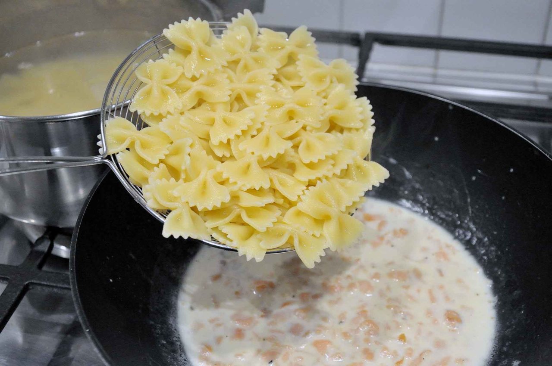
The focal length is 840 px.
[request] Tell me how wide the metal skimmer basket seen at (118, 107) is.
[reply] 18.8 cm
[request] I want to know how far the metal skimmer basket seen at (118, 107) is from the camera.
[reply] 57.8 cm
